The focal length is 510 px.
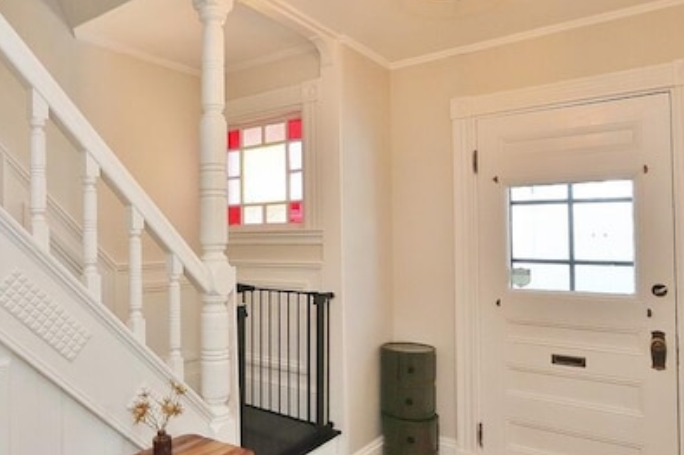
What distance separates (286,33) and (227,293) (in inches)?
66.7

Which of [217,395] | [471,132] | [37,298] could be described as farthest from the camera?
[471,132]

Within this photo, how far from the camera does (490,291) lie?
3195 millimetres

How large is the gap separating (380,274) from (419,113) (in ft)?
3.57

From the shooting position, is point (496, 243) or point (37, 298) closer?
point (37, 298)

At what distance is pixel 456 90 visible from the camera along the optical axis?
3.30 metres

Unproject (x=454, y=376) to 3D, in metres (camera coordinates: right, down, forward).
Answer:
(0.68, 0.92, 3.29)

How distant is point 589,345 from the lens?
295 cm

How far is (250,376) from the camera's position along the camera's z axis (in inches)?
138

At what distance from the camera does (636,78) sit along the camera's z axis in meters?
2.84

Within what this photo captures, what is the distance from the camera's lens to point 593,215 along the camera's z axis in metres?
2.95

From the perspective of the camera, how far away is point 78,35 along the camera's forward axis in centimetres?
277

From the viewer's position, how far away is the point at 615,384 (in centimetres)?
291

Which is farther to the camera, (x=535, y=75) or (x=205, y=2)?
(x=535, y=75)

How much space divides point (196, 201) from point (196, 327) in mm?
900

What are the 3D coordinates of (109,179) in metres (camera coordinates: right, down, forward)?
(-0.83, -0.17, 1.73)

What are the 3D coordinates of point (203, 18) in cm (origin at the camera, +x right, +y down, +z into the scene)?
(-60, -91, 214)

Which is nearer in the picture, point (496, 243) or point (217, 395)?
point (217, 395)

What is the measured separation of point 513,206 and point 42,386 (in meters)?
2.62

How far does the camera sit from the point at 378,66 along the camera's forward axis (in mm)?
3394

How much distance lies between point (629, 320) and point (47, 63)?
3393mm

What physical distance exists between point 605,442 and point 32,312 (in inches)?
114

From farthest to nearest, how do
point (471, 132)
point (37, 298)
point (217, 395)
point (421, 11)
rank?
point (471, 132) > point (421, 11) > point (217, 395) > point (37, 298)
